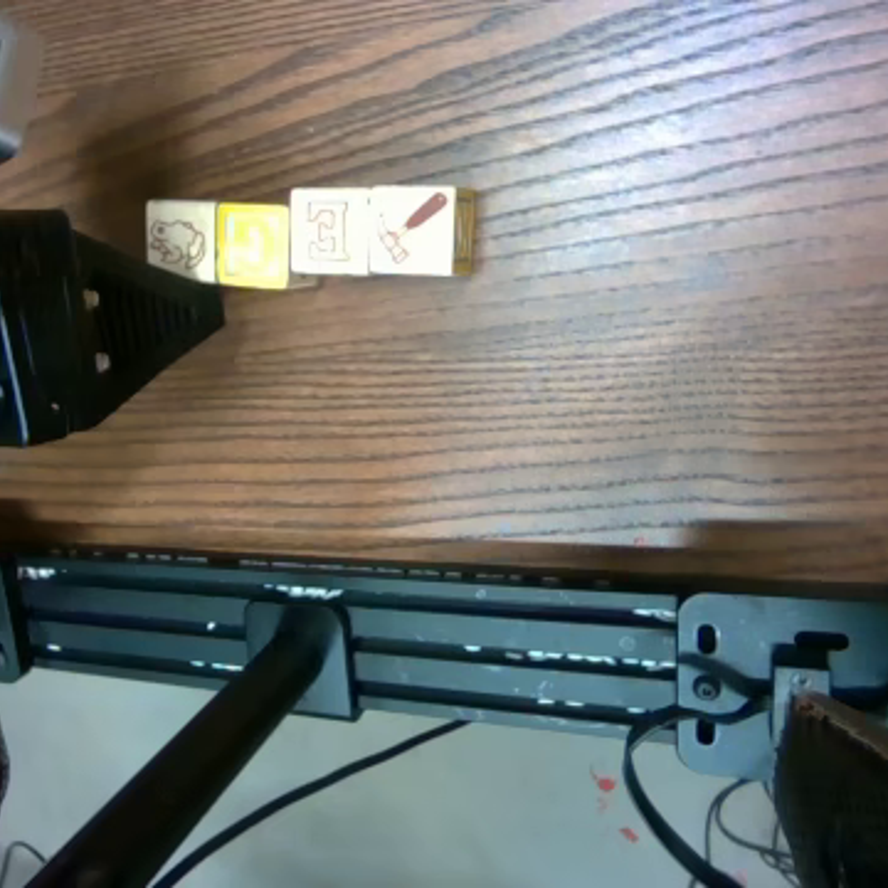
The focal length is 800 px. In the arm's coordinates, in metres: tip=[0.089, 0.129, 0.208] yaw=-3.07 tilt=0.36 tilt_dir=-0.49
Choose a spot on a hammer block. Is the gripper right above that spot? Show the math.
Hammer block: pixel (423, 213)
Spot straight below the gripper: (566, 399)
Error right in the image: about -0.049 m
Error up in the image: about 0.067 m
Image right, in the arm's axes = (cos(yaw), sin(yaw)) = (cos(-3.07), sin(-3.07)) = (-0.997, -0.072)
Image up, in the arm's axes = (-sin(yaw), cos(yaw)) = (0.072, -0.997)
Move = error right * image right + error up * image up = -0.049 * (-0.997, -0.072) + 0.067 * (0.072, -0.997) = (0.054, -0.063) m
Target = tip + move = (0.089, 0.129) + (0.054, -0.063) = (0.143, 0.066) m
Length of the move = sqrt(0.054^2 + (-0.063)^2) = 0.083 m
Lined up (within 0.02 m)? 0.083 >= 0.02, so no
